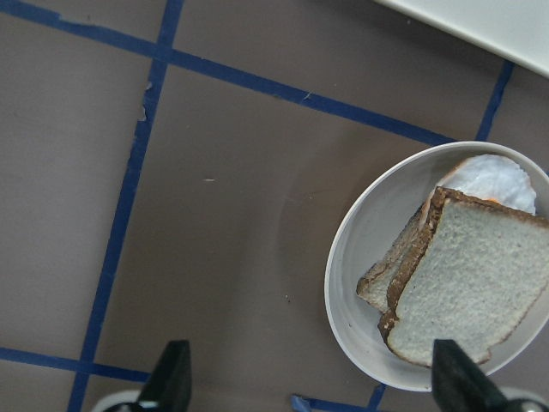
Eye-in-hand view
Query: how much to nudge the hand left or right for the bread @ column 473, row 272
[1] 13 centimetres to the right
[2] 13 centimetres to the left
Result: [1] 13 centimetres to the right
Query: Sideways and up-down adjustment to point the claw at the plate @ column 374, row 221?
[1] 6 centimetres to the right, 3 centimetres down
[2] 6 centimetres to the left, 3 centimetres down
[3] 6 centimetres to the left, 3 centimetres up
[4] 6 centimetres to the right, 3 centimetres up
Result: [4] 6 centimetres to the right, 3 centimetres up
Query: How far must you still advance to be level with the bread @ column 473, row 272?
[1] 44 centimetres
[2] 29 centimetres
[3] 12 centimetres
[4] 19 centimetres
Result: [3] 12 centimetres
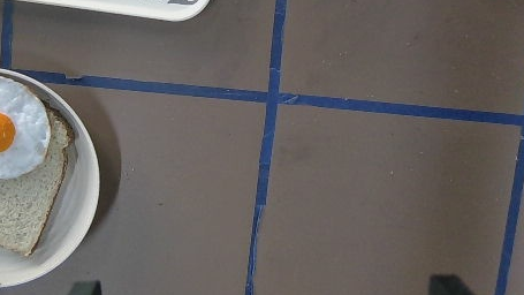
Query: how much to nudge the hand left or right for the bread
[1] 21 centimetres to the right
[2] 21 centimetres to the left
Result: [2] 21 centimetres to the left
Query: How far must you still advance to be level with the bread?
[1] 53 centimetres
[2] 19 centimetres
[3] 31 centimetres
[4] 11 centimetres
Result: [3] 31 centimetres
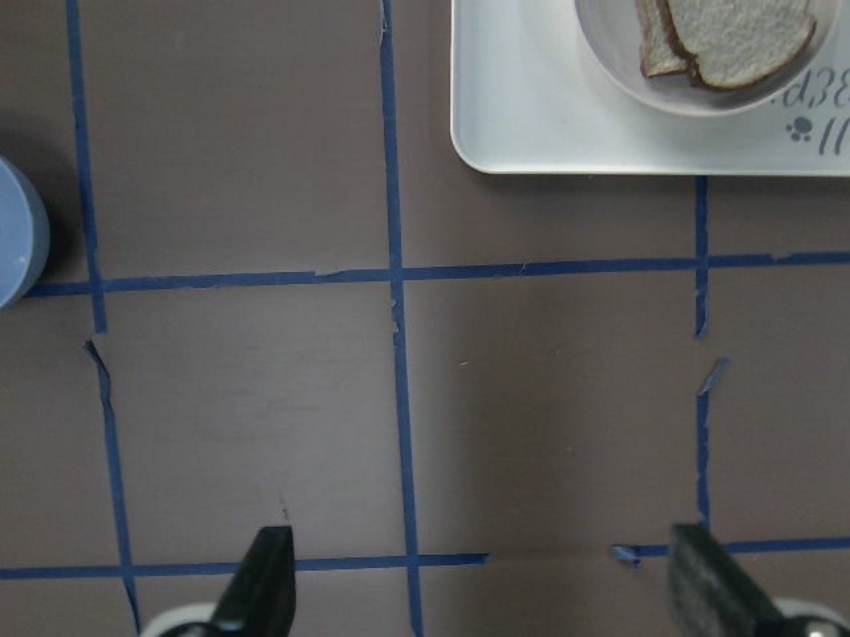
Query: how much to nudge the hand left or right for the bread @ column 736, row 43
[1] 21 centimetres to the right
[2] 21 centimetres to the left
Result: [1] 21 centimetres to the right
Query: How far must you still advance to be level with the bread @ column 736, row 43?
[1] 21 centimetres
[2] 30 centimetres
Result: [2] 30 centimetres
